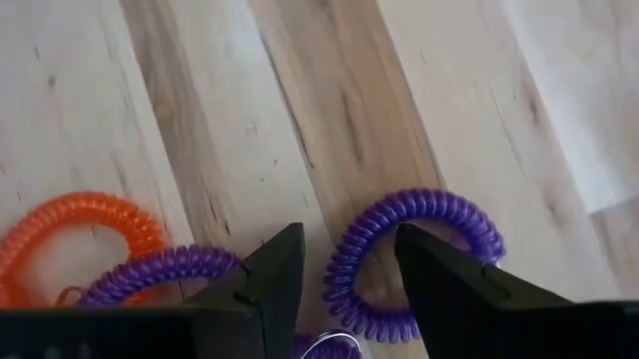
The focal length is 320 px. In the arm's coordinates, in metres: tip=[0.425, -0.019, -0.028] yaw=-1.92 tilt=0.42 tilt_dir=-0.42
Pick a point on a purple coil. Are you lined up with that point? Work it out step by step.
Purple coil: at (431, 204)
Where the gripper would land: (354, 235)
Error right in the image ≈ 0.023 m
Error up in the image ≈ 0.010 m
Image right, in the arm's axes = (cos(yaw), sin(yaw)) = (cos(-1.92), sin(-1.92)) = (-0.342, -0.940)
Image up, in the arm's axes = (-sin(yaw), cos(yaw)) = (0.940, -0.342)
Move = error right × image right + error up × image up = 0.023 × (-0.342, -0.940) + 0.010 × (0.940, -0.342) = (0.002, -0.025) m
Goal = tip + move = (0.425, -0.019) + (0.002, -0.025) = (0.427, -0.044) m
Distance to move = √(0.002² + (-0.025)²) = 0.025 m
Lined up (within 0.02 m)? 0.025 ≥ 0.02, so no
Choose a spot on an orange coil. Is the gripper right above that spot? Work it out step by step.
Orange coil: at (74, 234)
Where the gripper would land: (354, 235)
Error right in the image ≈ -0.090 m
Error up in the image ≈ 0.001 m
Image right, in the arm's axes = (cos(yaw), sin(yaw)) = (cos(-1.92), sin(-1.92)) = (-0.342, -0.940)
Image up, in the arm's axes = (-sin(yaw), cos(yaw)) = (0.940, -0.342)
Move = error right × image right + error up × image up = -0.090 × (-0.342, -0.940) + 0.001 × (0.940, -0.342) = (0.032, 0.084) m
Goal = tip + move = (0.425, -0.019) + (0.032, 0.084) = (0.457, 0.065) m
Distance to move = √(0.032² + 0.084²) = 0.090 m
Lined up (within 0.02 m)? 0.090 ≥ 0.02, so no
